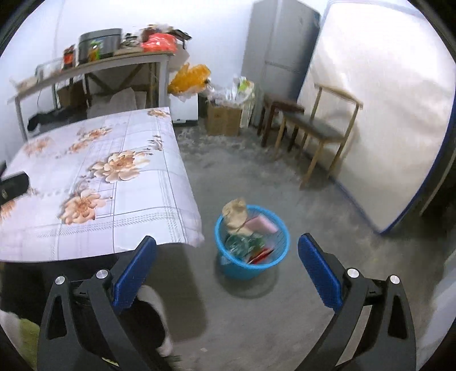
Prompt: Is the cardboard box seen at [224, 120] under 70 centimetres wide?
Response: yes

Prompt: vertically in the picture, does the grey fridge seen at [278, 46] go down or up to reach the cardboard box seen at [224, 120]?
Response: down

